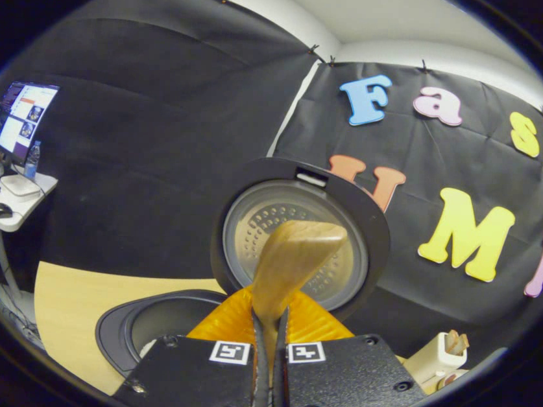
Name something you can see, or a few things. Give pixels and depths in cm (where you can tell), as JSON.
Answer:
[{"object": "spoon", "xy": [295, 258], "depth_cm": 8.2}, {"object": "pot", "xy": [159, 323], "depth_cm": 18.3}, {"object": "white chopstick holder", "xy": [436, 358]}, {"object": "lid", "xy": [265, 211], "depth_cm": 22.1}]

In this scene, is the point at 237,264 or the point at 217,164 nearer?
the point at 237,264

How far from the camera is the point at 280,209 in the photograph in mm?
213

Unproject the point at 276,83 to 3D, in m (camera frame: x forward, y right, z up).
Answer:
(0.878, 0.031, 0.671)

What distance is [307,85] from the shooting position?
3.257 ft

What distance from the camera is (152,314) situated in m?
0.180

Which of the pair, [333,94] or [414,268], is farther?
[333,94]

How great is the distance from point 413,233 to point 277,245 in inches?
27.76

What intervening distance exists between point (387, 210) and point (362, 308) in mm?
398

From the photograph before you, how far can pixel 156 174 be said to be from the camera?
742mm

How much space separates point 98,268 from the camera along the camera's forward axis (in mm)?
676

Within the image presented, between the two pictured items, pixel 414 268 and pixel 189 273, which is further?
pixel 189 273

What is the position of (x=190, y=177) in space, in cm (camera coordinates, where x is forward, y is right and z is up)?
(81.1, -33.4, 12.3)

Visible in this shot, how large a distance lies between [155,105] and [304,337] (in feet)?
2.984

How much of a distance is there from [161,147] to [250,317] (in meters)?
0.824

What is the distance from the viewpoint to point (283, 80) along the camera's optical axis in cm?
89.0

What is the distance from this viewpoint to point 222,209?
0.240 meters

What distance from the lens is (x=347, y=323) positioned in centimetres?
59.0
